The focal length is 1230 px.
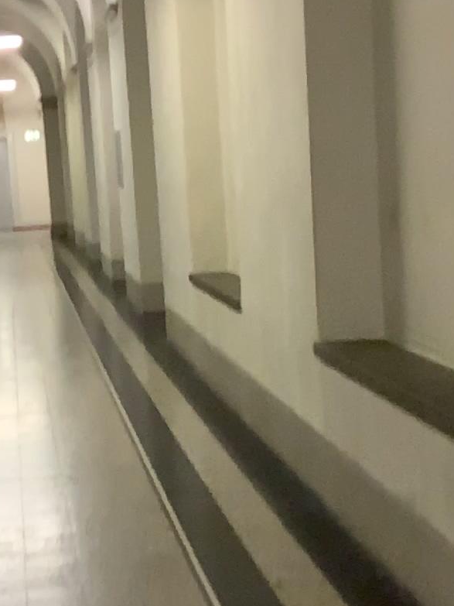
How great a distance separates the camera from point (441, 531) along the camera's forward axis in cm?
384

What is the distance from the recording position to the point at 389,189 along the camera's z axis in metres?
4.95

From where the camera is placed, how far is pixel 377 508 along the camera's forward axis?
14.5 feet

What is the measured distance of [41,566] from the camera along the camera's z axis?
4.57 metres

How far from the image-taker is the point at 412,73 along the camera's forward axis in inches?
182
